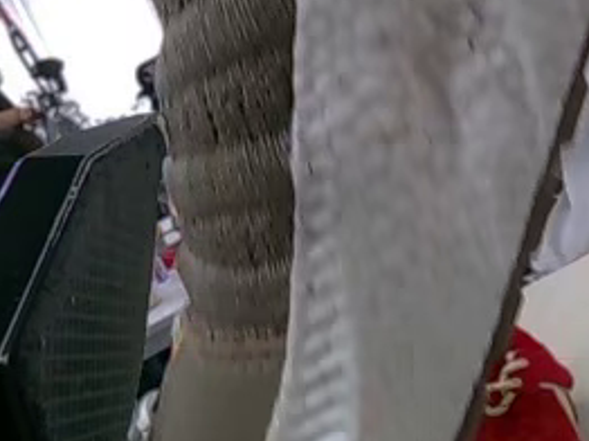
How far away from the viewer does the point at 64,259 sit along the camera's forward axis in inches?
2.92

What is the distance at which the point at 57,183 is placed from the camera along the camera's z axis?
0.260 ft

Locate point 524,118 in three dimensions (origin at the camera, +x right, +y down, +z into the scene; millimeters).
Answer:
(23, -10, 86)

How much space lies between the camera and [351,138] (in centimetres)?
9.0

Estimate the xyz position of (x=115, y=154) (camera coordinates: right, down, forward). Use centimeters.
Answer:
(-1.7, -0.7, 8.7)

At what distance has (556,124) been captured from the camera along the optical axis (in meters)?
0.085

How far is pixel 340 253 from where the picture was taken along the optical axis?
3.71 inches

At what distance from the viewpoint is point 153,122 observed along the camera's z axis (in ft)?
0.319

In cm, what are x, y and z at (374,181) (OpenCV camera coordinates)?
(0.8, -0.4, 9.0)

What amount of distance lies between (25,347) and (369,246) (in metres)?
0.039

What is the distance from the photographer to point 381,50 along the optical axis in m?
0.086

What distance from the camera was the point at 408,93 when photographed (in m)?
0.087

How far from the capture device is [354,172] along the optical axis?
0.298 feet

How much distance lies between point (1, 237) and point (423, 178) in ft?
0.133
